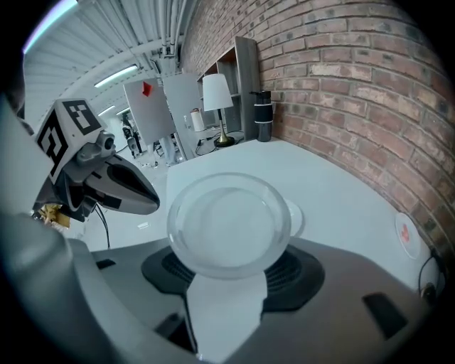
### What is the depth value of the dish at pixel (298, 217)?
The dish at pixel (298, 217) sits about 0.196 m away.

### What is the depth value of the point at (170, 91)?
The point at (170, 91) sits about 1.072 m away.

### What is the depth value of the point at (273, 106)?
The point at (273, 106) sits about 0.482 m away.

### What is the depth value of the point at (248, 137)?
The point at (248, 137) sits about 0.625 m away.

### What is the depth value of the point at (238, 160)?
The point at (238, 160) sits about 0.420 m away.

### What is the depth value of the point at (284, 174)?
The point at (284, 174) sits about 0.320 m away.

